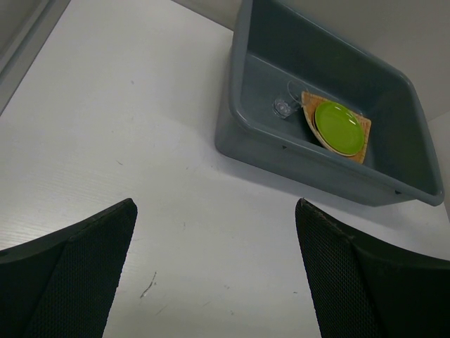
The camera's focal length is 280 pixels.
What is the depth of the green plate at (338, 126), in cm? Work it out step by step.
Actual span ≈ 14.6 cm
Edges: (318, 106), (360, 149)
Span in the image = √((360 − 318)² + (149 − 106)²) = 60 px
Depth = focal length × actual span / span in the image = 280 × 14.6 / 60 = 68.1 cm
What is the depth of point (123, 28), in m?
0.554
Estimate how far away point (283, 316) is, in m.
0.463
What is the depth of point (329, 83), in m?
0.736
